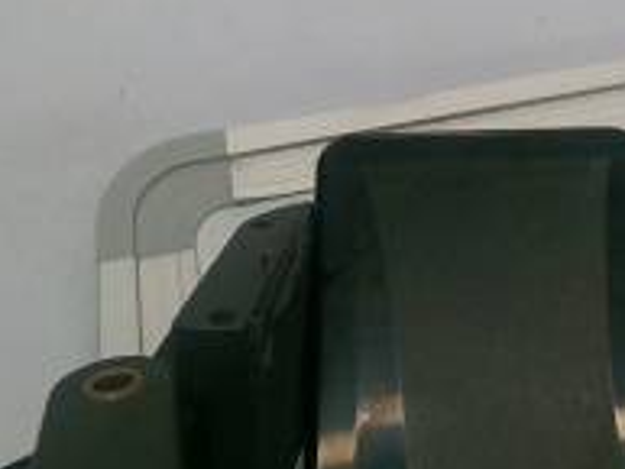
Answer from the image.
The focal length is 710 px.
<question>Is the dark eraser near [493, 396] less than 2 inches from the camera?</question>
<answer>no</answer>
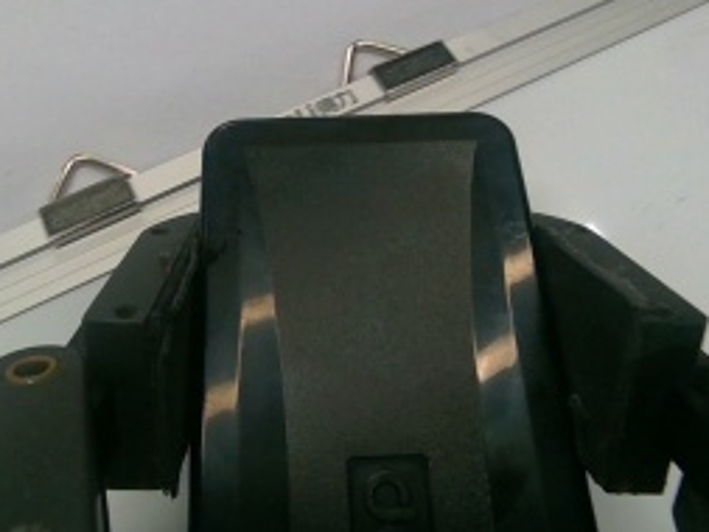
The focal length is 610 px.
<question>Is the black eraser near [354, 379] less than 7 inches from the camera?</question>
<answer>yes</answer>
